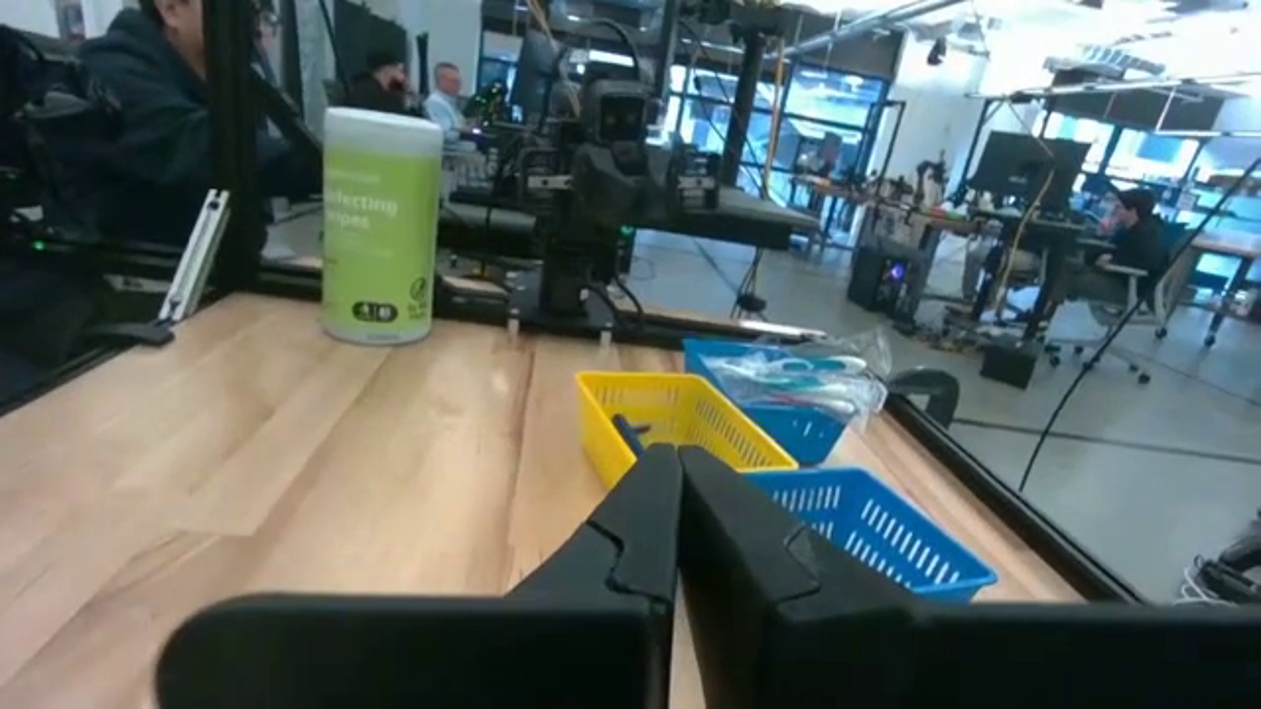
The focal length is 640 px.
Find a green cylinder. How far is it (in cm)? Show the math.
Location: (383, 148)
Endpoints: (381, 344), (384, 115)
Size in pixels = √((384 − 381)² + (344 − 115)²) = 229 px
True size ≈ 20.9 cm
Distance from the camera = focal length × true size ÷ size in pixels = 640 × 20.9 ÷ 229 = 58.4 cm
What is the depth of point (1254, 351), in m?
4.99
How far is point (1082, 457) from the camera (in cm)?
297.4
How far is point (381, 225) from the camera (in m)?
0.58
